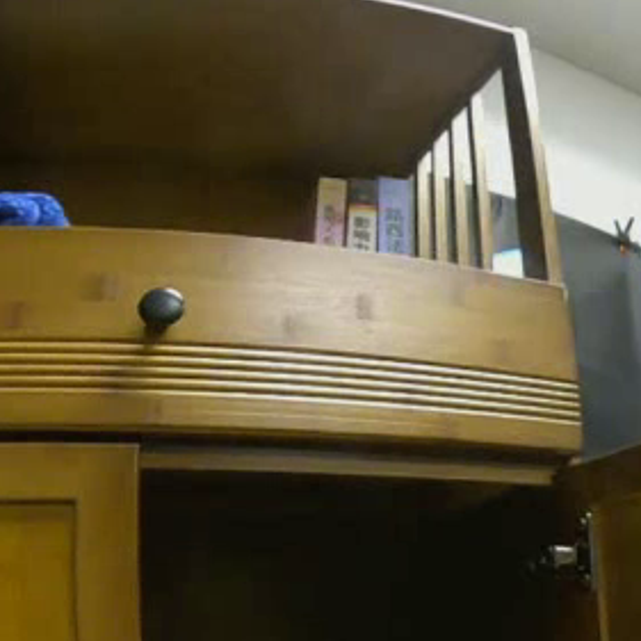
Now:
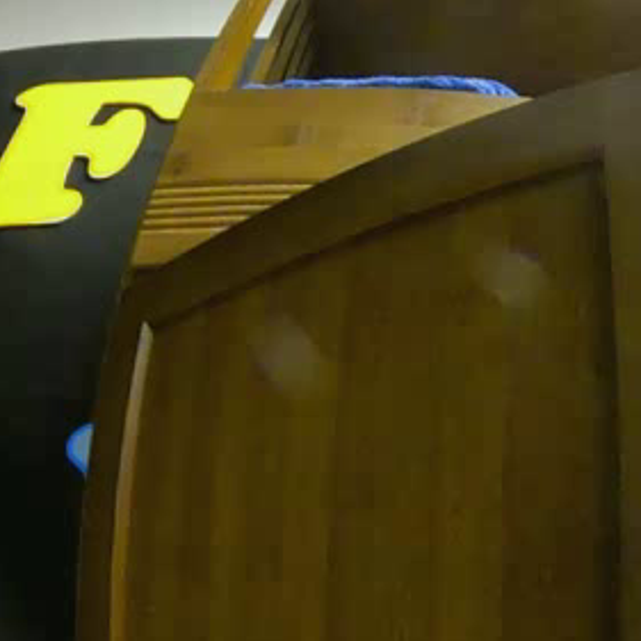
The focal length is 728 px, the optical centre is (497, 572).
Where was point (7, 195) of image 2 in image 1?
out of view
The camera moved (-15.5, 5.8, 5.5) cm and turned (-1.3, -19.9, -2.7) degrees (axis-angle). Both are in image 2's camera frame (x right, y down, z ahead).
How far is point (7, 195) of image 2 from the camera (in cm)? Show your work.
Same point in image 1: out of view, so can't triangulate
Depth by eye ≈ 64.5 cm
